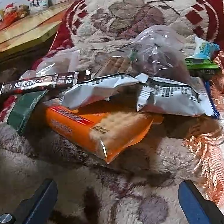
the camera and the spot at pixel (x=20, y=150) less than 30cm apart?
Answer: Yes
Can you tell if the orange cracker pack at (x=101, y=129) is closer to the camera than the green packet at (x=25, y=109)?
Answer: Yes
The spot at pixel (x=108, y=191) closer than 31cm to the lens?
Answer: Yes
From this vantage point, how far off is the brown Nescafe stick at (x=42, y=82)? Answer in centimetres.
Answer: 21.8cm
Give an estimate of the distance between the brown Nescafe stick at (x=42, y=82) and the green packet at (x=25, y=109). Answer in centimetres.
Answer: 5.1cm
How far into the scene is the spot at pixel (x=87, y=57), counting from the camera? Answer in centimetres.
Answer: 33.0cm
